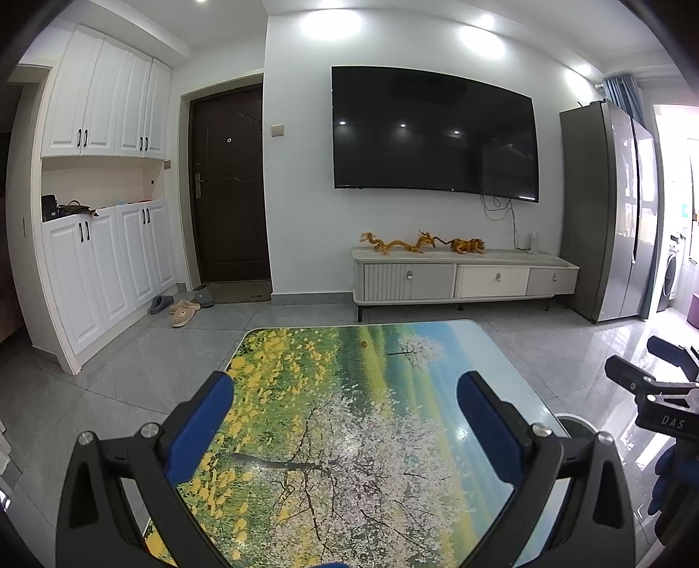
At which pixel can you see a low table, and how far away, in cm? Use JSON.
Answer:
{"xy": [349, 415], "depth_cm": 38.2}

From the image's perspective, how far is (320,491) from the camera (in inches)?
10.10

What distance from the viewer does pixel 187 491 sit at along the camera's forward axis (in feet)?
0.749

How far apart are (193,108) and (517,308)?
11.492 feet

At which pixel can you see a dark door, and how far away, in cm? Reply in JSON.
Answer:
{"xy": [229, 192], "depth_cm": 225.9}

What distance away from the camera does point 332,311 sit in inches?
73.64

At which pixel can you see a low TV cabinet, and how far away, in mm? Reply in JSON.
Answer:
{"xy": [463, 279], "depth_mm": 1609}

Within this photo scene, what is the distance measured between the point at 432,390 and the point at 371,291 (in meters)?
1.209

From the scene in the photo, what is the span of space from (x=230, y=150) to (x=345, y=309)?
6.093 ft

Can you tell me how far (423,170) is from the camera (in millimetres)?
1587

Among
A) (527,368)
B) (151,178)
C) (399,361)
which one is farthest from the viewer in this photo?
(151,178)

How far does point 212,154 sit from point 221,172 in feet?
0.735

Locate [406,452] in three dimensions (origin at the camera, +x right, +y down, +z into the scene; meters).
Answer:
(0.082, 0.211, 0.310)

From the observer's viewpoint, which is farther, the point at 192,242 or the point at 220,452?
the point at 192,242

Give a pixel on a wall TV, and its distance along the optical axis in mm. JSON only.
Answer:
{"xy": [432, 135], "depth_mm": 1497}

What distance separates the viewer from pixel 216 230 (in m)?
2.385

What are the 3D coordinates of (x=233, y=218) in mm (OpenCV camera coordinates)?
(-1082, -736, 2345)

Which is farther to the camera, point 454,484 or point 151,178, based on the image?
point 151,178

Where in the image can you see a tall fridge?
[611,209]

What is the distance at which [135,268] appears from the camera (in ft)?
5.475

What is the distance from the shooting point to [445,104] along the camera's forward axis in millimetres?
1405

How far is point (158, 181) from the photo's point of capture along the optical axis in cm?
195.3
